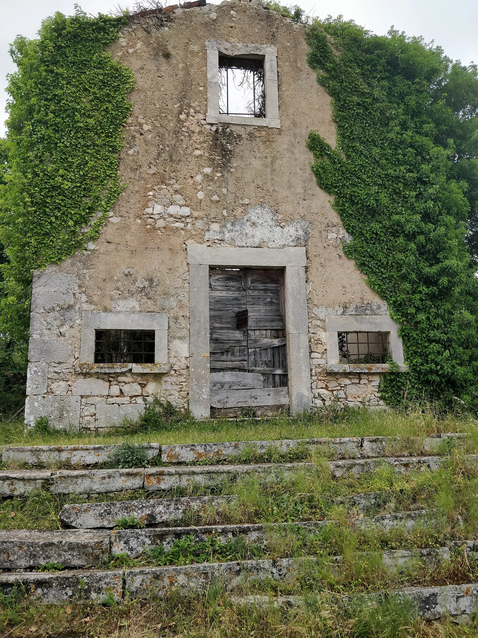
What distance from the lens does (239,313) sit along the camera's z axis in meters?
7.72

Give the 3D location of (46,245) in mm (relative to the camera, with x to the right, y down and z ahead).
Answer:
(-2784, -1067, 6879)

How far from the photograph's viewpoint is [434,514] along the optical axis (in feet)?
12.7

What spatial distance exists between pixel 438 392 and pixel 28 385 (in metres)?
6.12

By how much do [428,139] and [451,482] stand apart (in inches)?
245

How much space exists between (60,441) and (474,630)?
4565 mm

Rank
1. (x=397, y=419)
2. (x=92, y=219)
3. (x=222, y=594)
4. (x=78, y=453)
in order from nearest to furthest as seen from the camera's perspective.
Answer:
1. (x=222, y=594)
2. (x=78, y=453)
3. (x=397, y=419)
4. (x=92, y=219)

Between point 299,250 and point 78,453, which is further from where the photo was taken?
point 299,250

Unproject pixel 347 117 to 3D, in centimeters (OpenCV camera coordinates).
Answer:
(187, -347, 818)

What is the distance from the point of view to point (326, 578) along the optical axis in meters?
3.21

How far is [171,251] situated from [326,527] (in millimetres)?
4751

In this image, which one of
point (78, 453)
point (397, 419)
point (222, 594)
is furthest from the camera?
point (397, 419)

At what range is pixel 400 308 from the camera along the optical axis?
7672mm

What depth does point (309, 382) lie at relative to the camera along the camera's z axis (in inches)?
287

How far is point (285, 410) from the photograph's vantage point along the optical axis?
288 inches

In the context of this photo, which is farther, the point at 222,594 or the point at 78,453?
the point at 78,453

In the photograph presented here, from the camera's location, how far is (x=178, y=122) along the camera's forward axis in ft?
24.9

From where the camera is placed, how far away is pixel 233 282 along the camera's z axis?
7.78 metres

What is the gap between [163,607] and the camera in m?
3.05

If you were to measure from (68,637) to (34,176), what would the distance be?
240 inches

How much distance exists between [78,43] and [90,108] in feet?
3.70

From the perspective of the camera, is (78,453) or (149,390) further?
(149,390)

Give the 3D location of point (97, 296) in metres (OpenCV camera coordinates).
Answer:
(-2.05, -0.33, 6.91)
